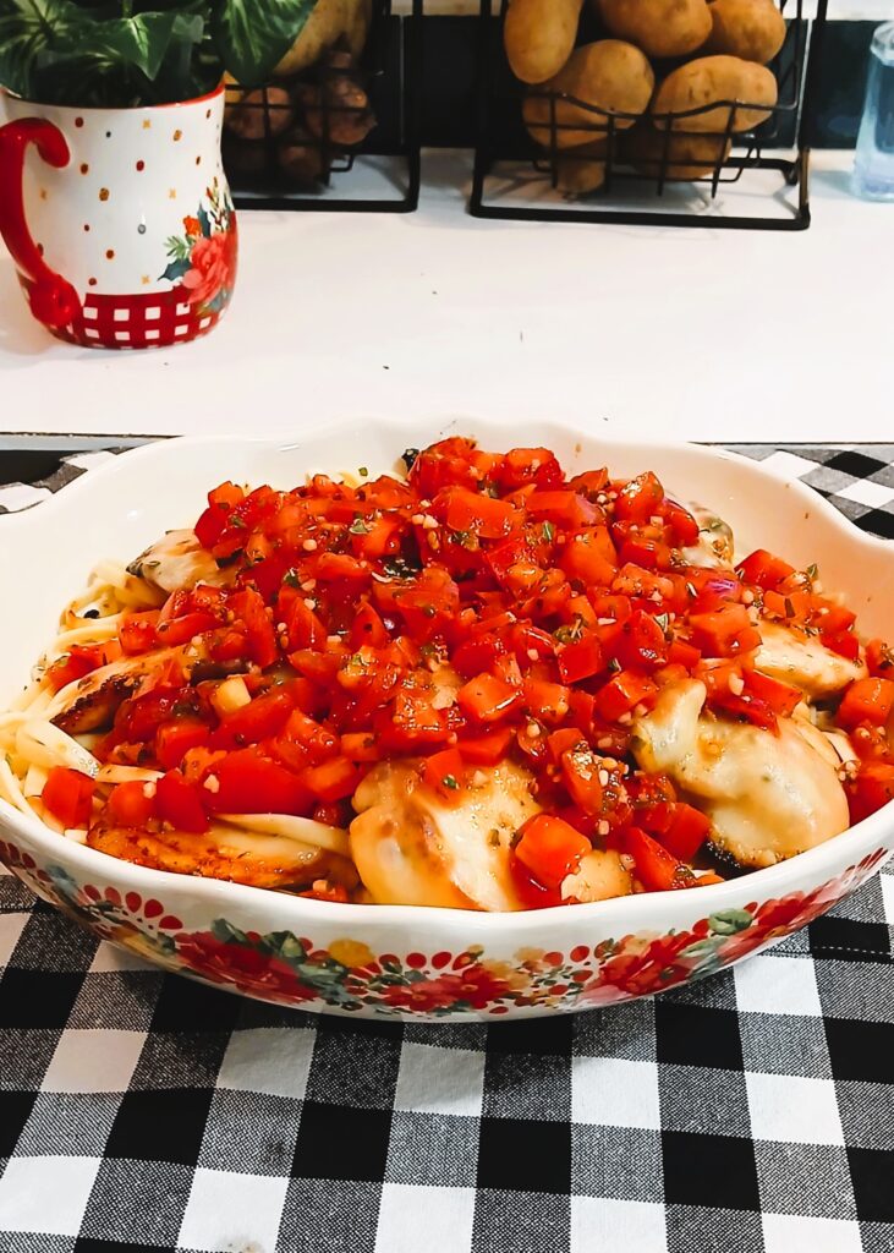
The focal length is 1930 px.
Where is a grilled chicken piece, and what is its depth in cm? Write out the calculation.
Location: (224, 854)
Opposite edges: (87, 840), (355, 873)
Apparent size = sqrt((355 - 87)^2 + (873 - 840)^2) = 270 px
Actual size: about 7.6 cm
Distance = focal length * actual size / apparent size = 1930 * 7.6 / 270 = 54.3 cm
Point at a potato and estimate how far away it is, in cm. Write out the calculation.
Location: (593, 87)
Opposite edges: (531, 133), (645, 59)
Apparent size = sqrt((645 - 531)^2 + (133 - 59)^2) = 136 px
Actual size: about 8.6 cm
Distance = focal length * actual size / apparent size = 1930 * 8.6 / 136 = 122.0 cm
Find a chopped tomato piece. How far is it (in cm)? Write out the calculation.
Location: (256, 786)
Opposite edges: (208, 777), (312, 797)
Apparent size = sqrt((312 - 208)^2 + (797 - 777)^2) = 106 px
Actual size: about 3.0 cm
Distance = focal length * actual size / apparent size = 1930 * 3.0 / 106 = 54.6 cm
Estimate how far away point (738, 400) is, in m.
1.041
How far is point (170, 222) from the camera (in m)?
0.998
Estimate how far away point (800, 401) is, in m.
1.037
